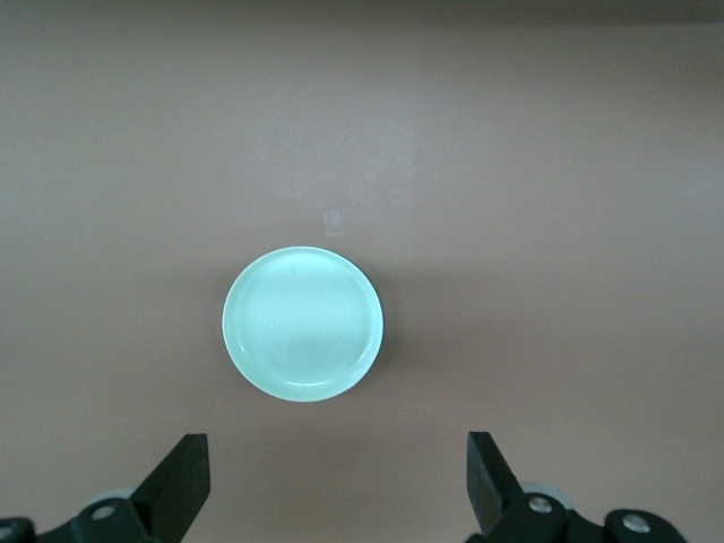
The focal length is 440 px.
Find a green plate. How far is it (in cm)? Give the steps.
Location: (302, 327)
Edge pixels: (222, 324), (382, 324)
Size in pixels = 382 - 222 = 160 px
Actual size ≈ 18.5 cm
Distance = focal length × actual size / size in pixels = 440 × 18.5 / 160 = 50.9 cm
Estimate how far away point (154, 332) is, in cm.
51.8
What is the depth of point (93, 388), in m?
0.53
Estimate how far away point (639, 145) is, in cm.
49.9
